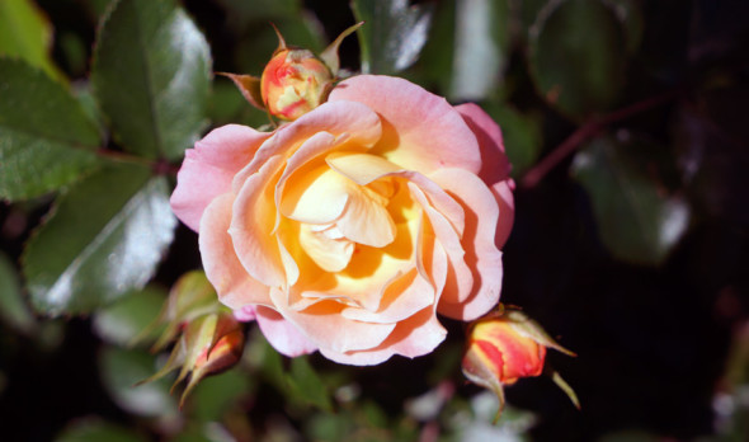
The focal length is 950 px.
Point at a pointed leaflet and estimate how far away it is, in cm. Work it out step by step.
Position in the image: (99, 240)
Opposite edges: (33, 305), (164, 178)
Span in the image = √((164 - 33)² + (305 - 178)²) = 182 px
Real span ≈ 4.4 cm
Distance = focal length · real span / span in the image = 950 · 4.4 / 182 = 23.0 cm
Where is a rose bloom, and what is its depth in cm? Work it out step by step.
Position in the image: (354, 220)
Opposite edges: (184, 222), (512, 205)
Span in the image = √((512 - 184)² + (222 - 205)²) = 328 px
Real span ≈ 6.5 cm
Distance = focal length · real span / span in the image = 950 · 6.5 / 328 = 18.8 cm
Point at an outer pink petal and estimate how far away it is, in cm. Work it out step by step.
Position in the image: (414, 123)
Opposite edges: (344, 80), (480, 167)
Span in the image = √((480 - 344)² + (167 - 80)²) = 161 px
Real span ≈ 3.1 cm
Distance = focal length · real span / span in the image = 950 · 3.1 / 161 = 18.3 cm
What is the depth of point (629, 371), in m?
0.333
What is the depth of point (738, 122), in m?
0.255
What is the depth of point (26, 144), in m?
0.225
